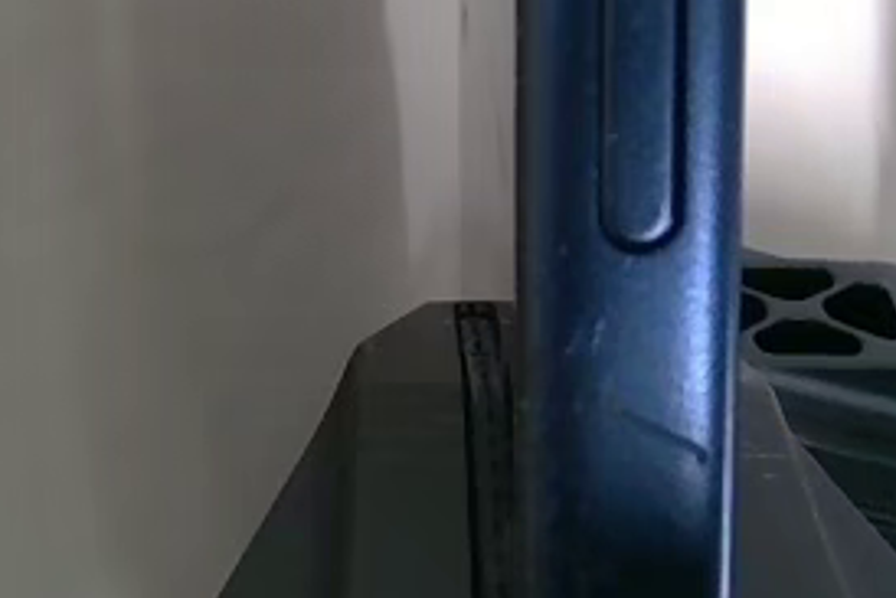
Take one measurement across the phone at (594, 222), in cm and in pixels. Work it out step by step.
Physical size: about 1.0 cm
Edges: (517, 221), (736, 224)
Size in pixels = sqrt((736 - 517)^2 + (224 - 221)^2) = 219 px
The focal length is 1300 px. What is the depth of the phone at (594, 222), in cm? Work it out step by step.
Depth = focal length * physical size / size in pixels = 1300 * 1.0 / 219 = 5.9 cm
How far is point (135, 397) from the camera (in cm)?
10.5
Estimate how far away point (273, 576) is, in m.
0.068
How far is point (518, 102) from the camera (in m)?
0.062
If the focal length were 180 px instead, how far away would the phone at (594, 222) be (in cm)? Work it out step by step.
Depth = focal length * physical size / size in pixels = 180 * 1.0 / 219 = 0.8 cm
